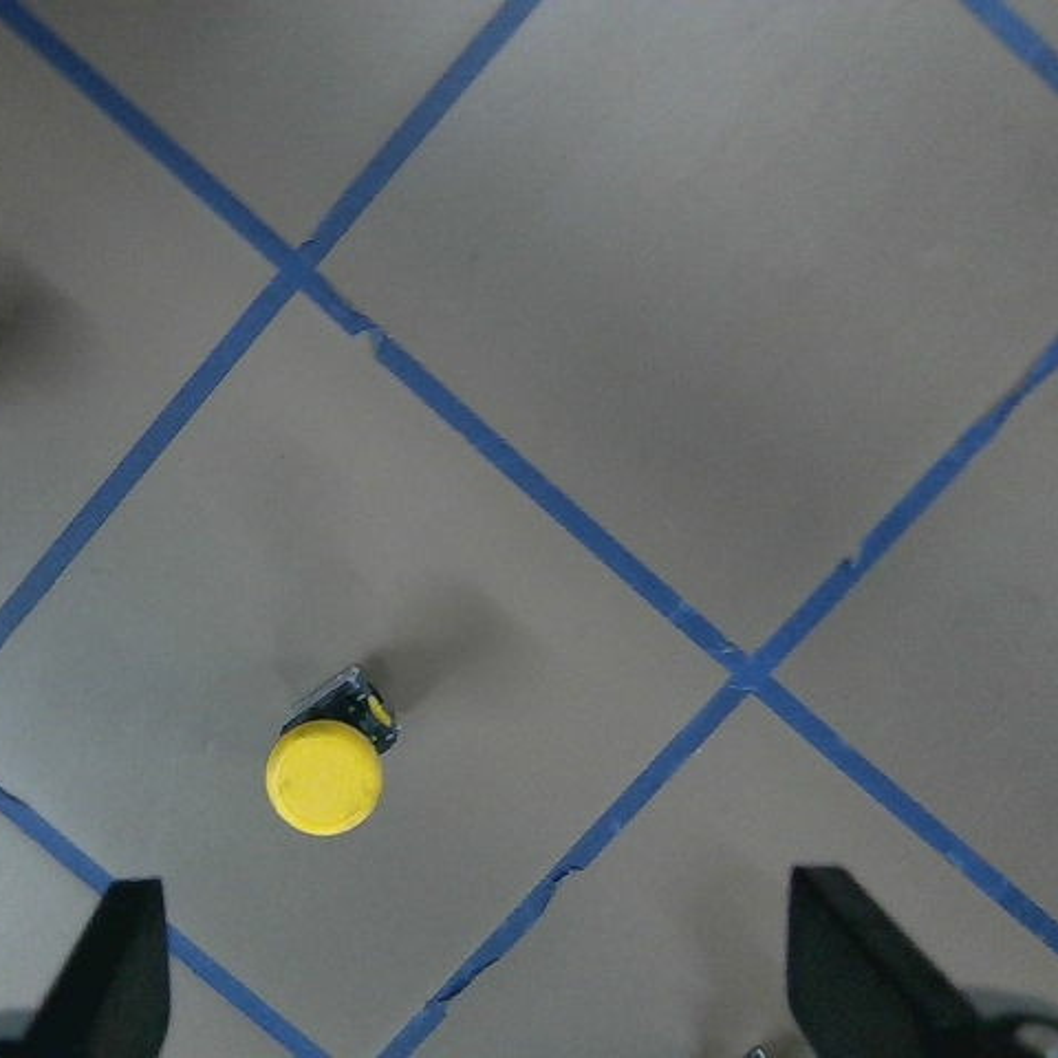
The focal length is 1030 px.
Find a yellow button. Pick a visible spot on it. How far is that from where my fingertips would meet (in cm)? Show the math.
Where the fingertips would meet: at (470, 898), depth ≈ 16.0 cm
Yellow button: at (325, 765), depth ≈ 33.9 cm
Forward = object depth − fingertip depth = 33.9 − 16.0 = 17.9 cm
Right of the fingertips ≈ -3.5 cm
Down from the fingertips ≈ 2.1 cm
Distance = √(forward² + right² + down²) = √(17.9² + (-3.5)² + 2.1²) = 18.4 cm
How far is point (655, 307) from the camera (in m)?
0.39
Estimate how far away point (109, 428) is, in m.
0.41
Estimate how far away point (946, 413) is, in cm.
39.4
